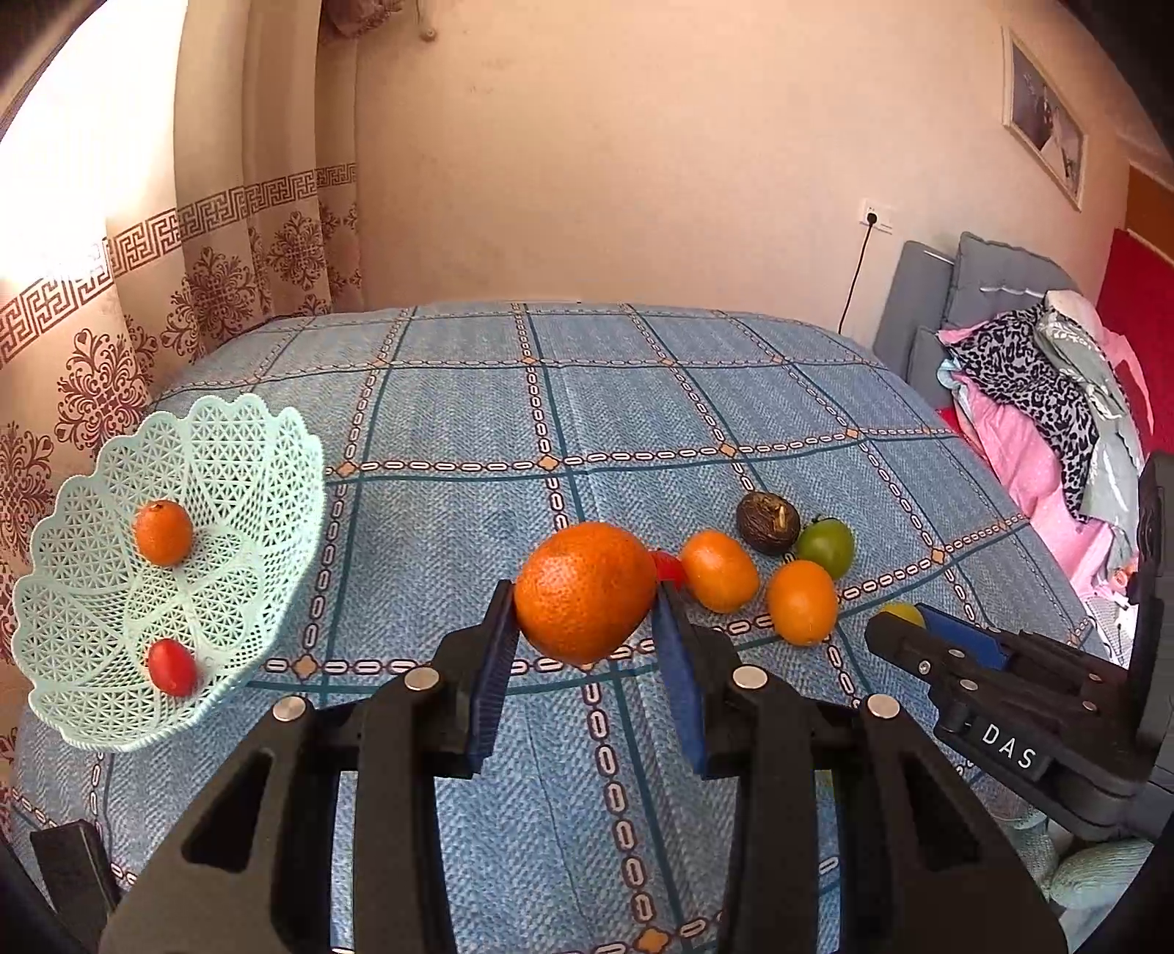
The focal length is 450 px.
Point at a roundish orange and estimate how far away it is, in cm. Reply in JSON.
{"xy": [585, 591], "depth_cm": 10.3}
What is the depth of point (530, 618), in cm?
10.5
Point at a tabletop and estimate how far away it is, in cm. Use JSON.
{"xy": [456, 410], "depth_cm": 31.0}
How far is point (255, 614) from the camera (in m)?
0.173
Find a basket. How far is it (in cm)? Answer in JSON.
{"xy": [243, 470], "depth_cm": 21.5}
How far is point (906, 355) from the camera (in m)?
1.248
